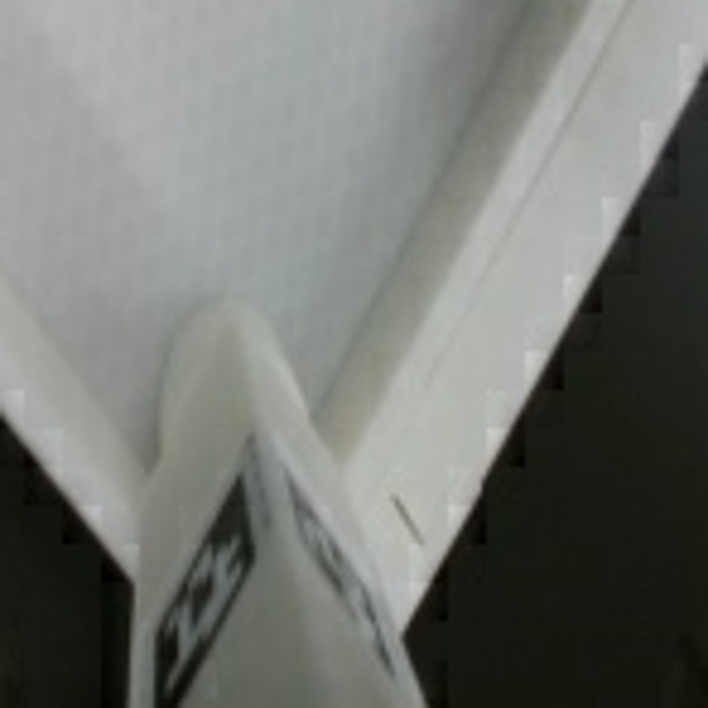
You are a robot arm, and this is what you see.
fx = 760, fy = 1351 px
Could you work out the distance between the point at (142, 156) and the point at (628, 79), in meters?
It's about 0.114 m.

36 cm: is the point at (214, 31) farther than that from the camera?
No.

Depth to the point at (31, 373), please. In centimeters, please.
15.9 cm or so.

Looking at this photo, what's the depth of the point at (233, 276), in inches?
7.4 in from the camera.

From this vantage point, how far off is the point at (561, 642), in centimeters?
23.4 cm.

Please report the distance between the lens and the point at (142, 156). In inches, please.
Depth: 7.0 in.

